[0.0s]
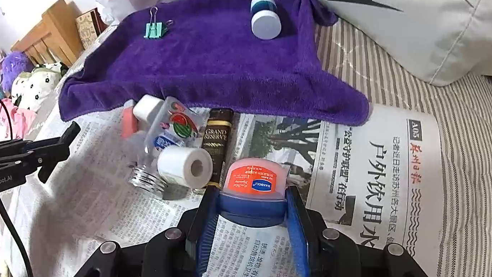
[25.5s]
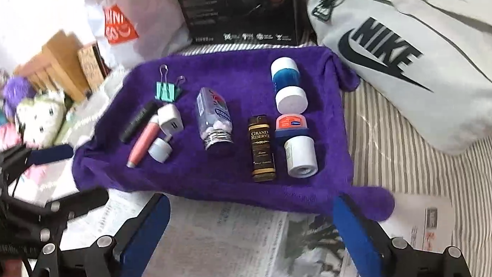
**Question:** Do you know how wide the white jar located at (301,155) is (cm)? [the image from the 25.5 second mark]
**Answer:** 2.7 cm.

